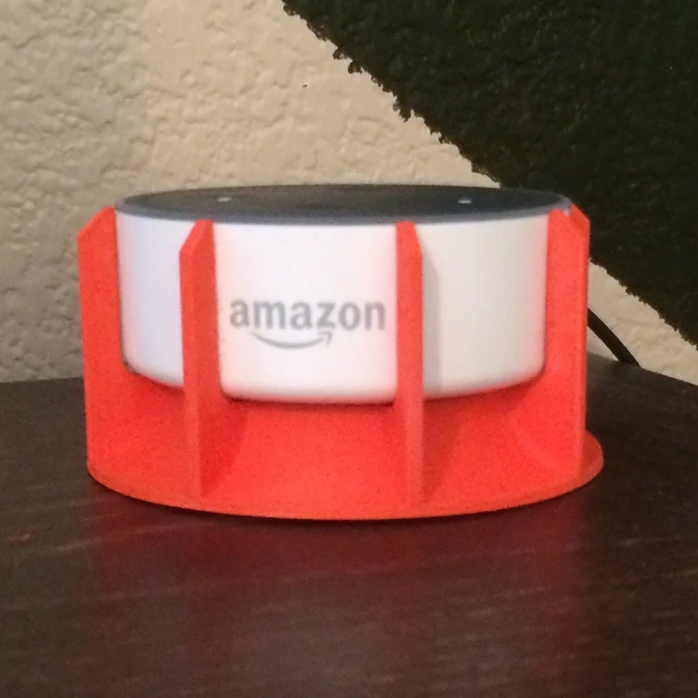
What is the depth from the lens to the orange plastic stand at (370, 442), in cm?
29.2
